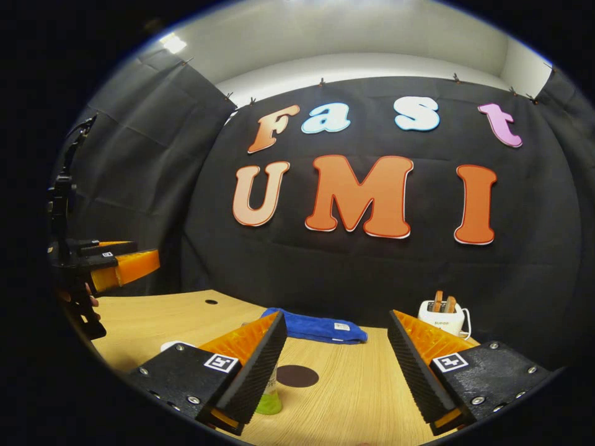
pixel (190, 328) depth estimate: 16.8 inches
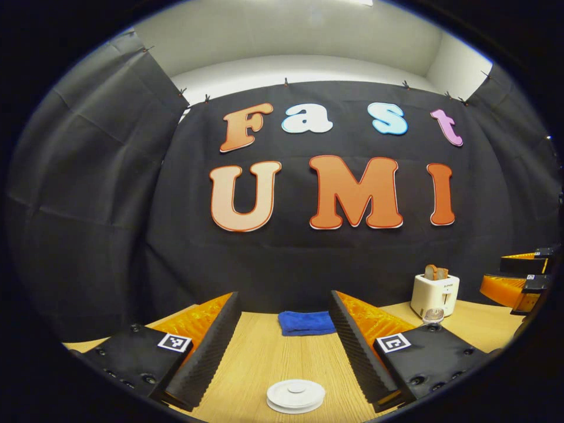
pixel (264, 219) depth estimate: 28.9 inches
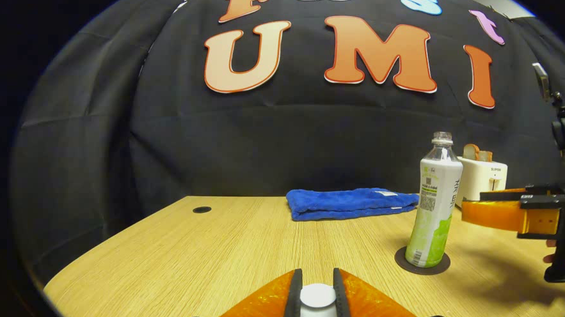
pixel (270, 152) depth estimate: 26.0 inches
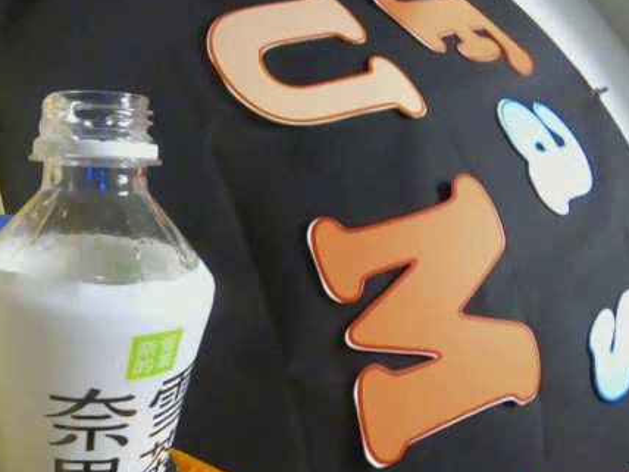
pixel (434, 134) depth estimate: 26.1 inches
